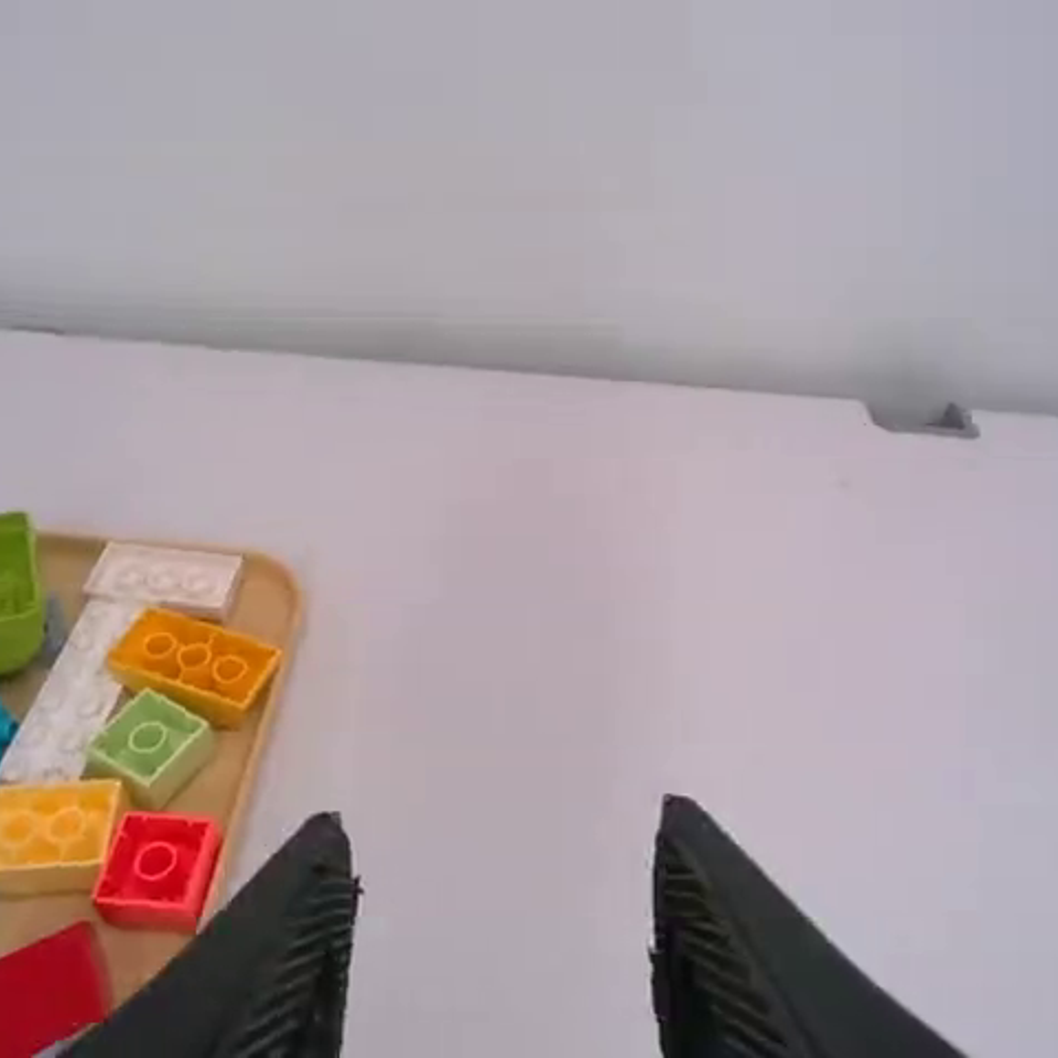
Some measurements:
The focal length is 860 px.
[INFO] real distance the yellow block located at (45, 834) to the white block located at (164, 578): 13.2 cm
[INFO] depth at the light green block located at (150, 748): 31.8 cm
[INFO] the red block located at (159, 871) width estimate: 3.6 cm
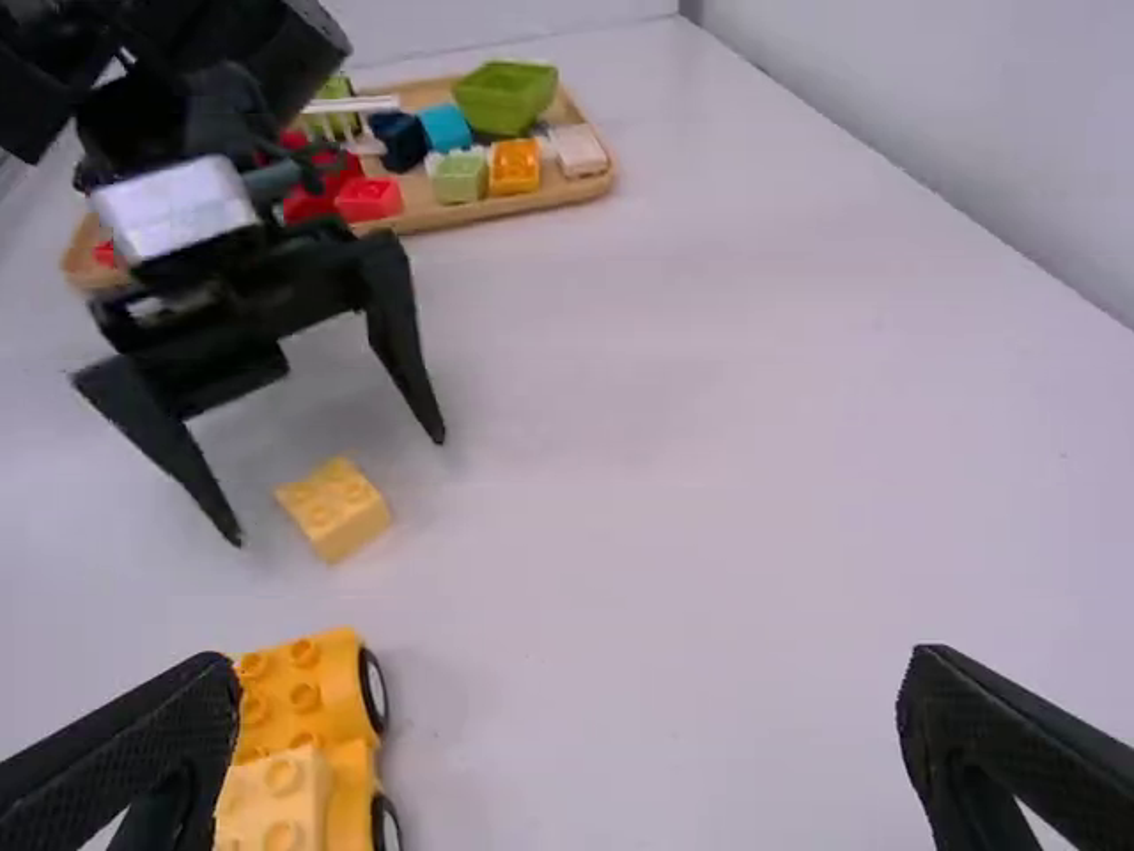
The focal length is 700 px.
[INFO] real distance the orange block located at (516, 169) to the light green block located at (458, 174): 4.0 cm
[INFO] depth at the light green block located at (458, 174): 47.3 cm
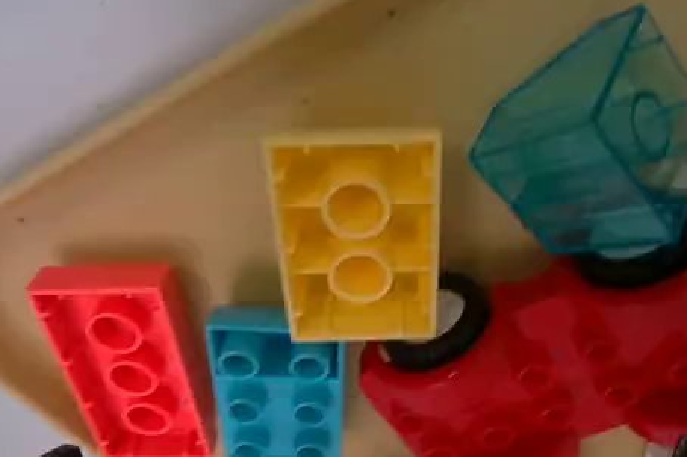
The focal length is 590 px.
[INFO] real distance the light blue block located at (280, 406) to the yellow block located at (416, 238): 6.0 cm
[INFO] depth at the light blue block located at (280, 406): 15.1 cm
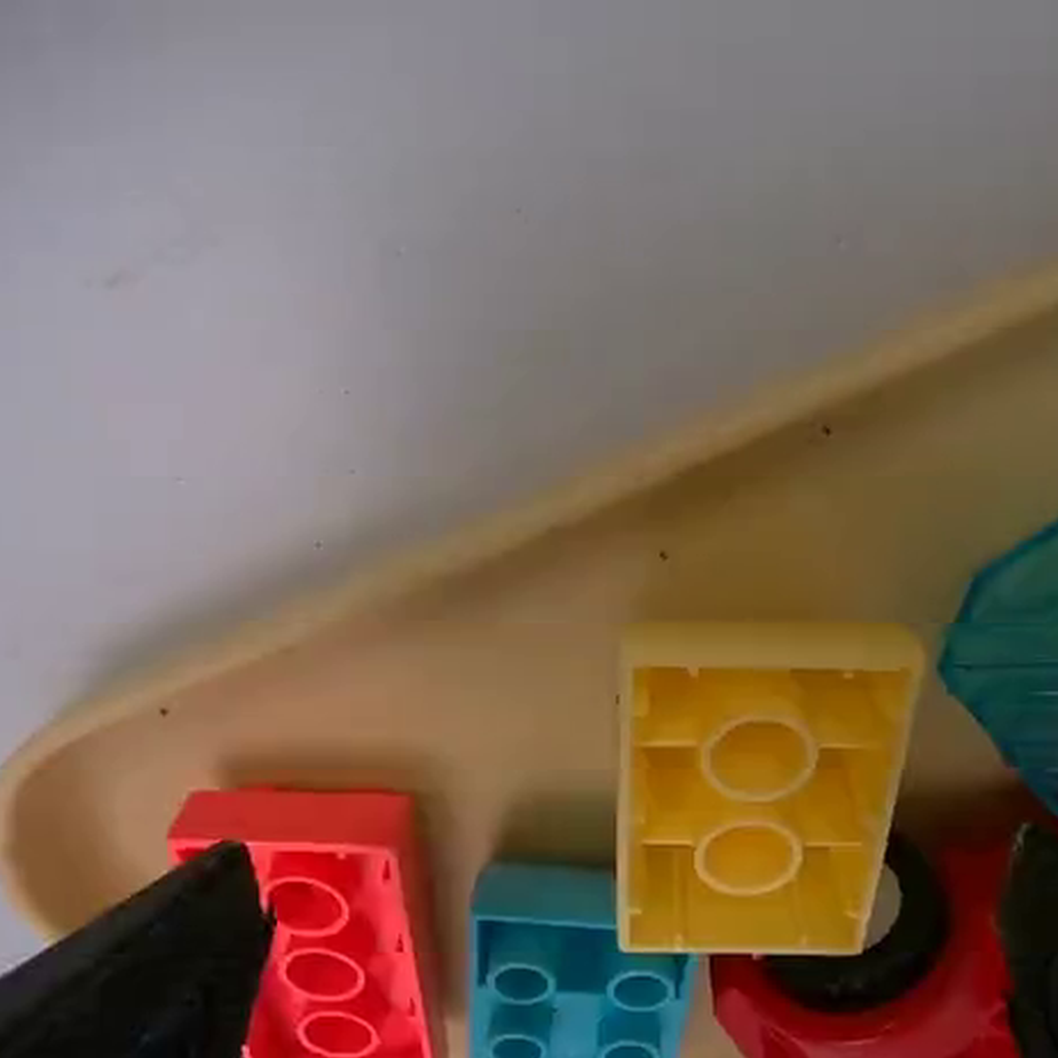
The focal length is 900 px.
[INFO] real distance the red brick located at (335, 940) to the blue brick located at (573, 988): 3.8 cm
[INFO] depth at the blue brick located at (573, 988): 12.8 cm
